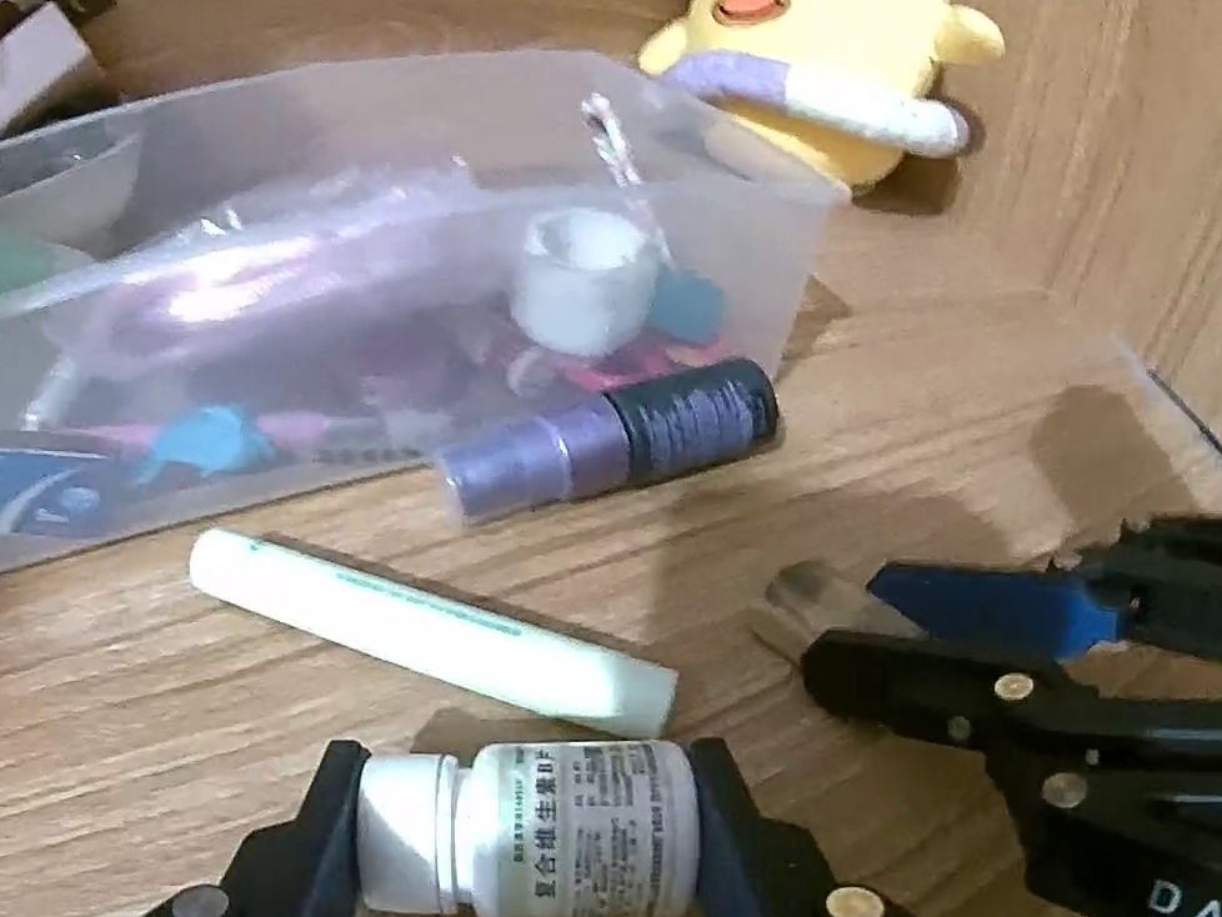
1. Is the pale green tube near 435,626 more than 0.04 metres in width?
no
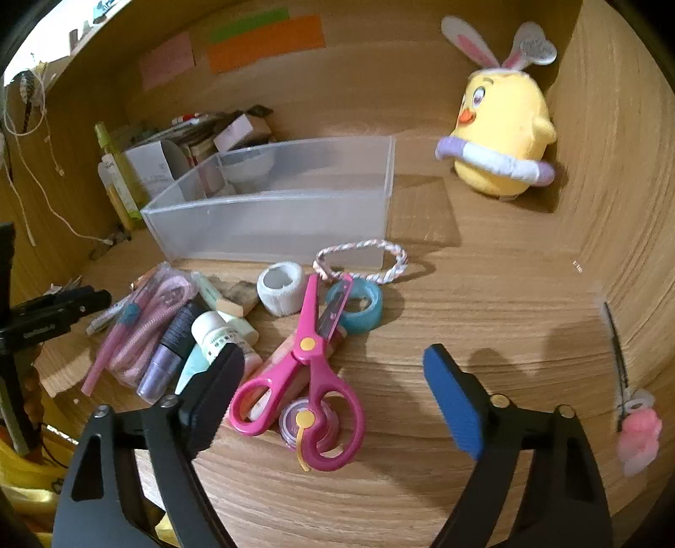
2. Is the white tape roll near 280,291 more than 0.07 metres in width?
no
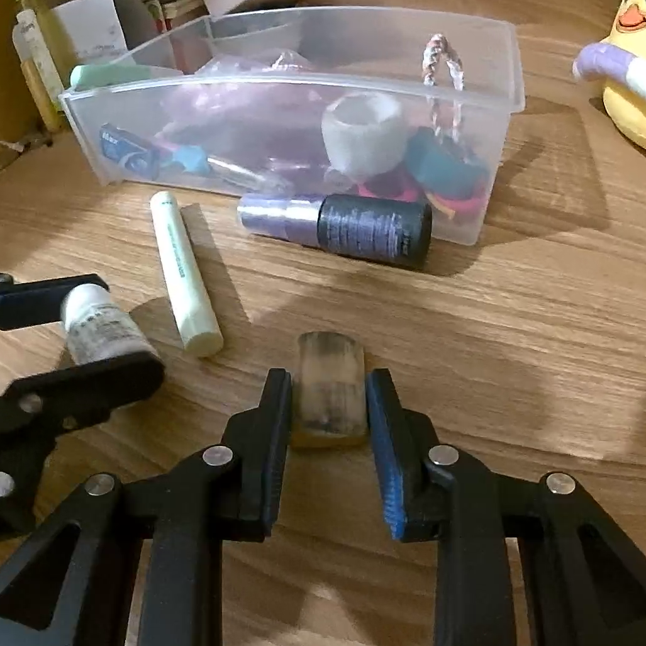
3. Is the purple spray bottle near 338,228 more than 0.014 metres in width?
yes
